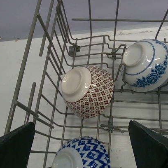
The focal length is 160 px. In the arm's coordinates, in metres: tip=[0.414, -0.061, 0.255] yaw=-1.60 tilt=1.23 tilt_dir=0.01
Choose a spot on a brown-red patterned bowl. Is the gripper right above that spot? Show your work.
Brown-red patterned bowl: at (87, 91)
Spot straight below the gripper: (92, 141)
Offset right in the picture ≈ -0.003 m
Offset up in the picture ≈ 0.070 m
Picture right, in the arm's axes = (cos(yaw), sin(yaw)) = (cos(-1.60), sin(-1.60)) = (-0.029, -1.000)
Picture up, in the arm's axes = (-sin(yaw), cos(yaw)) = (1.000, -0.029)
Move = offset right × picture right + offset up × picture up = -0.003 × (-0.029, -1.000) + 0.070 × (1.000, -0.029) = (0.070, 0.001) m
Target = tip + move = (0.414, -0.061) + (0.070, 0.001) = (0.484, -0.060) m
Distance to move = √(0.070² + 0.001²) = 0.070 m
Lined up (within 0.02 m)? 0.070 ≥ 0.02, so no
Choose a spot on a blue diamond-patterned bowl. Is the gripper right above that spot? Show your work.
Blue diamond-patterned bowl: at (80, 165)
Spot straight below the gripper: (92, 141)
Offset right in the picture ≈ -0.016 m
Offset up in the picture ≈ -0.038 m
Picture right, in the arm's axes = (cos(yaw), sin(yaw)) = (cos(-1.60), sin(-1.60)) = (-0.029, -1.000)
Picture up, in the arm's axes = (-sin(yaw), cos(yaw)) = (1.000, -0.029)
Move = offset right × picture right + offset up × picture up = -0.016 × (-0.029, -1.000) + (-0.038) × (1.000, -0.029) = (-0.038, 0.017) m
Target = tip + move = (0.414, -0.061) + (-0.038, 0.017) = (0.376, -0.044) m
Distance to move = √((-0.038)² + 0.017²) = 0.042 m
Lined up (within 0.02 m)? 0.042 ≥ 0.02, so no
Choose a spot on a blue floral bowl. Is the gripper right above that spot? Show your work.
Blue floral bowl: at (148, 64)
Spot straight below the gripper: (92, 141)
Offset right in the picture ≈ 0.107 m
Offset up in the picture ≈ 0.135 m
Picture right, in the arm's axes = (cos(yaw), sin(yaw)) = (cos(-1.60), sin(-1.60)) = (-0.029, -1.000)
Picture up, in the arm's axes = (-sin(yaw), cos(yaw)) = (1.000, -0.029)
Move = offset right × picture right + offset up × picture up = 0.107 × (-0.029, -1.000) + 0.135 × (1.000, -0.029) = (0.132, -0.111) m
Target = tip + move = (0.414, -0.061) + (0.132, -0.111) = (0.546, -0.172) m
Distance to move = √(0.132² + (-0.111)²) = 0.172 m
Lined up (within 0.02 m)? 0.172 ≥ 0.02, so no
